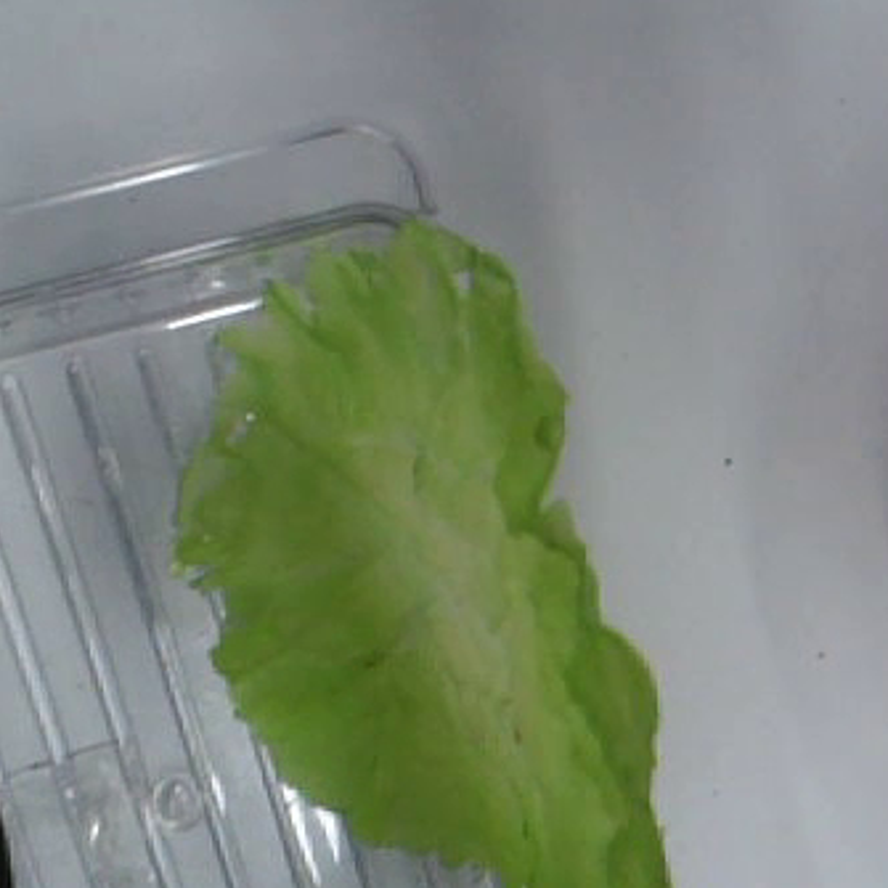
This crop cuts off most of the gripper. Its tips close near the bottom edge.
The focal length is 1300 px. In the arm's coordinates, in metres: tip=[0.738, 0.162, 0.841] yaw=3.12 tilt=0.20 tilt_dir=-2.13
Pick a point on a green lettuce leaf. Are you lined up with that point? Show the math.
Green lettuce leaf: pixel (428, 671)
Where the gripper would land: (477, 645)
Gap right in the image ≈ -0.007 m
Gap up in the image ≈ -0.008 m
Image right, in the arm's axes = (cos(yaw), sin(yaw)) = (cos(3.12), sin(3.12)) = (-1.000, 0.022)
Image up, in the arm's axes = (-sin(yaw), cos(yaw)) = (-0.022, -1.000)
Move = gap right × image right + gap up × image up = -0.007 × (-1.000, 0.022) + (-0.008) × (-0.022, -1.000) = (0.007, 0.008) m
Goal = tip + move = (0.738, 0.162) + (0.007, 0.008) = (0.745, 0.170) m
Distance to move = √(0.007² + 0.008²) = 0.011 m
Lined up (within 0.02 m)? 0.011 < 0.02, so yes
